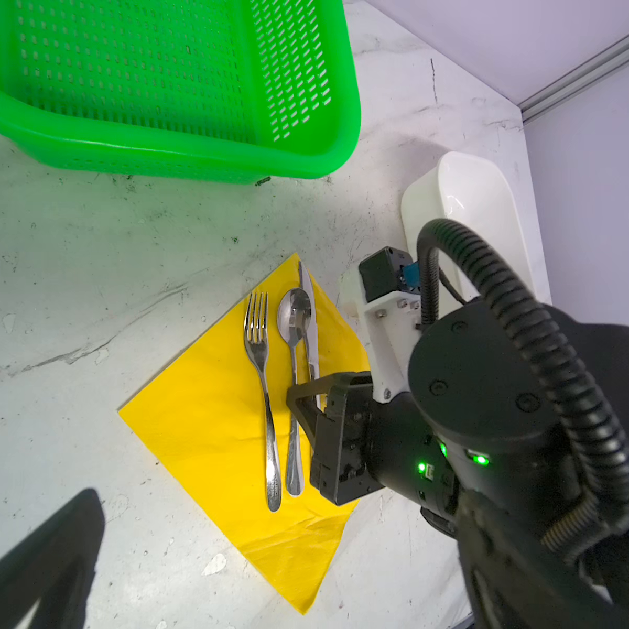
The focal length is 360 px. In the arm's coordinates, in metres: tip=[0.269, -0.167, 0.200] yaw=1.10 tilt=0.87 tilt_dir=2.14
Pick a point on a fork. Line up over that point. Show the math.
Fork: pixel (256, 317)
Spot straight below the gripper: (144, 450)
Gap right in the image ≈ 0.082 m
Gap up in the image ≈ 0.097 m
Image right, in the arm's axes = (cos(yaw), sin(yaw)) = (cos(1.10), sin(1.10)) = (0.454, 0.891)
Image up, in the arm's axes = (-sin(yaw), cos(yaw)) = (-0.891, 0.454)
Move = gap right × image right + gap up × image up = 0.082 × (0.454, 0.891) + 0.097 × (-0.891, 0.454) = (-0.049, 0.117) m
New position = tip + move = (0.269, -0.167) + (-0.049, 0.117) = (0.220, -0.050) m
Distance to move = √((-0.049)² + 0.117²) = 0.127 m
Already lined up (within 0.02 m)? 0.127 ≥ 0.02, so no
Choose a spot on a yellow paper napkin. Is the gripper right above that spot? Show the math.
Yellow paper napkin: pixel (196, 413)
Spot straight below the gripper: (144, 450)
Gap right in the image ≈ 0.034 m
Gap up in the image ≈ 0.023 m
Image right, in the arm's axes = (cos(yaw), sin(yaw)) = (cos(1.10), sin(1.10)) = (0.454, 0.891)
Image up, in the arm's axes = (-sin(yaw), cos(yaw)) = (-0.891, 0.454)
Move = gap right × image right + gap up × image up = 0.034 × (0.454, 0.891) + 0.023 × (-0.891, 0.454) = (-0.005, 0.041) m
New position = tip + move = (0.269, -0.167) + (-0.005, 0.041) = (0.264, -0.126) m
Distance to move = √((-0.005)² + 0.041²) = 0.041 m
Lined up (within 0.02 m)? 0.041 ≥ 0.02, so no
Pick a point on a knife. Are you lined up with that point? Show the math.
Knife: pixel (305, 273)
Spot straight below the gripper: (144, 450)
Gap right in the image ≈ 0.131 m
Gap up in the image ≈ 0.143 m
Image right, in the arm's axes = (cos(yaw), sin(yaw)) = (cos(1.10), sin(1.10)) = (0.454, 0.891)
Image up, in the arm's axes = (-sin(yaw), cos(yaw)) = (-0.891, 0.454)
Move = gap right × image right + gap up × image up = 0.131 × (0.454, 0.891) + 0.143 × (-0.891, 0.454) = (-0.068, 0.182) m
New position = tip + move = (0.269, -0.167) + (-0.068, 0.182) = (0.201, 0.015) m
Distance to move = √((-0.068)² + 0.182²) = 0.194 m
Lined up (within 0.02 m)? 0.194 ≥ 0.02, so no
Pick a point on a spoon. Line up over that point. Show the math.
Spoon: pixel (294, 306)
Spot straight below the gripper: (144, 450)
Gap right in the image ≈ 0.111 m
Gap up in the image ≈ 0.107 m
Image right, in the arm's axes = (cos(yaw), sin(yaw)) = (cos(1.10), sin(1.10)) = (0.454, 0.891)
Image up, in the arm's axes = (-sin(yaw), cos(yaw)) = (-0.891, 0.454)
Move = gap right × image right + gap up × image up = 0.111 × (0.454, 0.891) + 0.107 × (-0.891, 0.454) = (-0.045, 0.147) m
New position = tip + move = (0.269, -0.167) + (-0.045, 0.147) = (0.224, -0.020) m
Distance to move = √((-0.045)² + 0.147²) = 0.154 m
Already lined up (within 0.02 m)? 0.154 ≥ 0.02, so no
